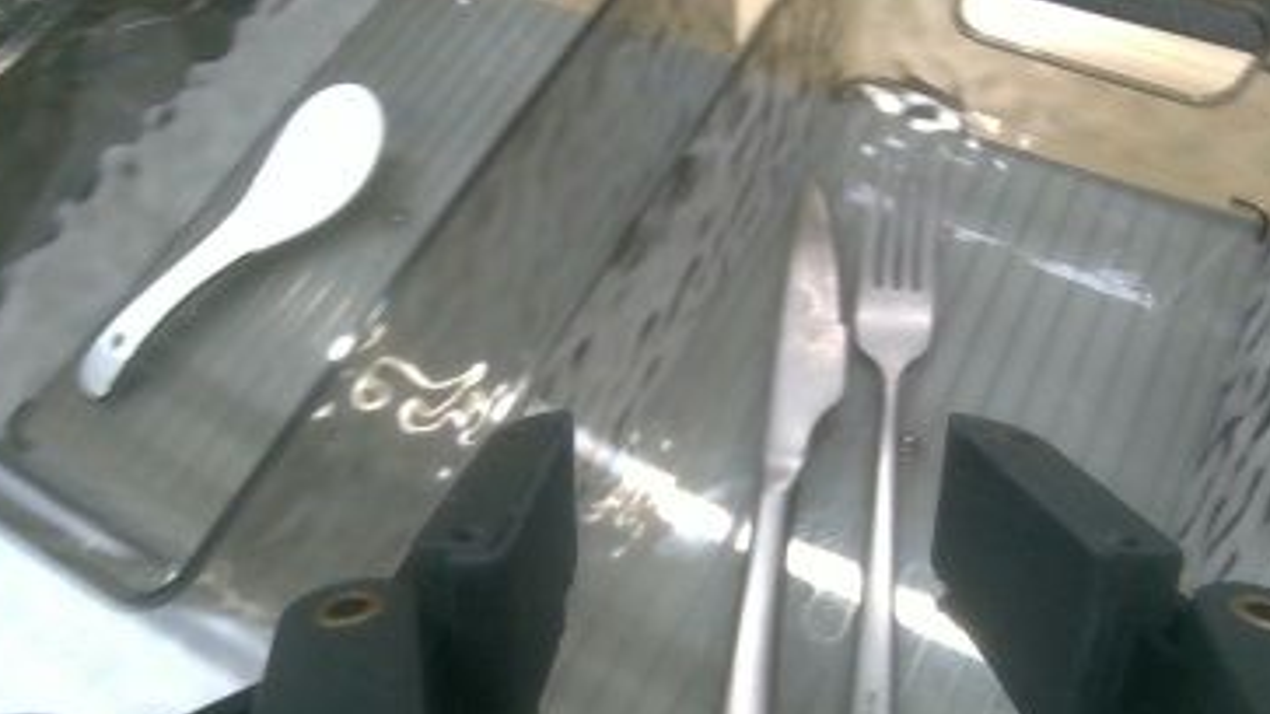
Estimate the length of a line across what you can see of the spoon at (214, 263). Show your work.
Real size ~ 13.5 cm
Endpoints: (85, 393), (377, 101)
Apparent size = sqrt((377 - 85)**2 + (393 - 101)**2) = 413 px
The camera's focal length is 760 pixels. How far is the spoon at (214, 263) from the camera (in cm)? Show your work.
Distance = focal length * real size / apparent size = 760 * 13.5 / 413 = 24.8 cm
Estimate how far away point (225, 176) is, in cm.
28.3
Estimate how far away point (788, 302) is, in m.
0.244
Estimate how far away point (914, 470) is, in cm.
22.2
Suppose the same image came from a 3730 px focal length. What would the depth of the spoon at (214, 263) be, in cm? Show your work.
Distance = focal length * real size / apparent size = 3730 * 13.5 / 413 = 121.9 cm
